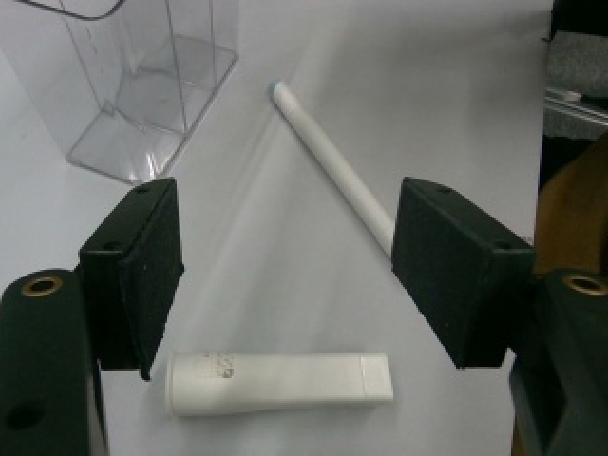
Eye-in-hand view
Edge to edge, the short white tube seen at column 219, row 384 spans 0.02 metres.
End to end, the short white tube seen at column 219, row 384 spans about 0.09 metres.
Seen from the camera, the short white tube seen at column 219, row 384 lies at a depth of 0.16 metres.
